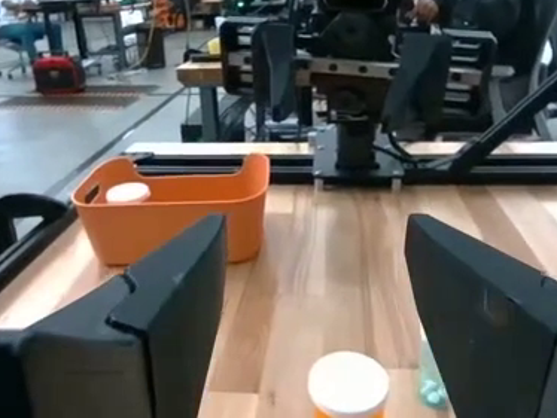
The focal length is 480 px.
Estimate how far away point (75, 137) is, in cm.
363.8
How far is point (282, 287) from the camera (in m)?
0.465
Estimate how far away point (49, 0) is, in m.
4.671
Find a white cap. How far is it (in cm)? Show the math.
Pixel: (349, 381)
Endpoints: (309, 384), (387, 384)
Apparent span = 387 - 309 = 78 px
Real span ~ 4.4 cm
Depth = focal length * real span / apparent span = 480 * 4.4 / 78 = 27.1 cm
